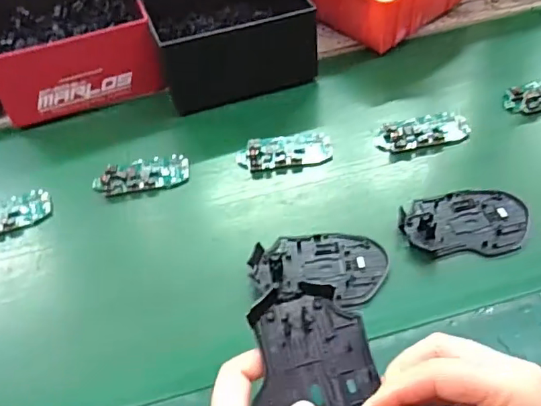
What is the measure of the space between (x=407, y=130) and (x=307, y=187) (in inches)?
5.07

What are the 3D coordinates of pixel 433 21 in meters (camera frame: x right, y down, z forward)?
(0.223, -0.246, 0.707)

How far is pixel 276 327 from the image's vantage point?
1.042ft

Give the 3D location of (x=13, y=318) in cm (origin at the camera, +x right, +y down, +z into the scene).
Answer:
(-23.0, 10.3, 46.3)

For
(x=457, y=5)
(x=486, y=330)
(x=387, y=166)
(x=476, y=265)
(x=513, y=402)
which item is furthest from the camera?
(x=457, y=5)

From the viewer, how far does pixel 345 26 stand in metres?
0.686

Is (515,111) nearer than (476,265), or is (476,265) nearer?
(476,265)

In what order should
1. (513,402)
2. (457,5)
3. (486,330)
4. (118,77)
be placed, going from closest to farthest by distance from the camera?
(513,402) < (486,330) < (118,77) < (457,5)

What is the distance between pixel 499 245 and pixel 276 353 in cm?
24.4

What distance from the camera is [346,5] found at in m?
0.666

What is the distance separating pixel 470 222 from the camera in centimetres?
46.8

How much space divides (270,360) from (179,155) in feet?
1.005

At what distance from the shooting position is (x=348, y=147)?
55.3 cm

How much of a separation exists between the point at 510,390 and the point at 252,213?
11.92 inches

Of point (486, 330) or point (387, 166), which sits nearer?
point (486, 330)

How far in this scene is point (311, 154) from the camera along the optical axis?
547 mm

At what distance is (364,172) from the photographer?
0.526 meters

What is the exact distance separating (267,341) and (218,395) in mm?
43

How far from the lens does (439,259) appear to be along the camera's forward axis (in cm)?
45.0

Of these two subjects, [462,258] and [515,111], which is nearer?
[462,258]

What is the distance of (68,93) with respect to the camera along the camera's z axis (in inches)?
24.24

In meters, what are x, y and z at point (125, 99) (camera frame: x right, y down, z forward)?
(-0.180, -0.128, 0.645)
